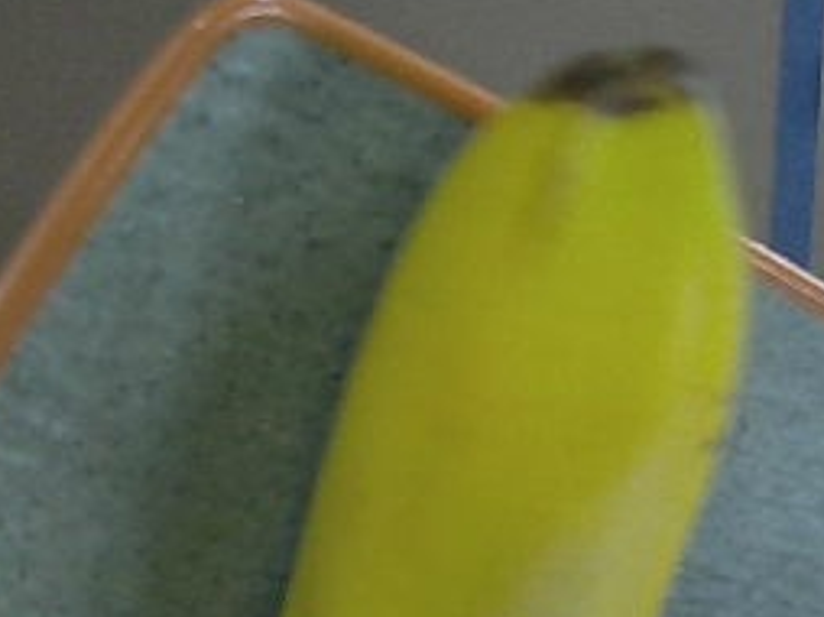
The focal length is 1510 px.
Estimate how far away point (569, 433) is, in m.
0.153
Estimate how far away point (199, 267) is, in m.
0.152
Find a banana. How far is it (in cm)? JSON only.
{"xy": [540, 388], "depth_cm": 15.3}
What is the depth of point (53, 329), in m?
0.144
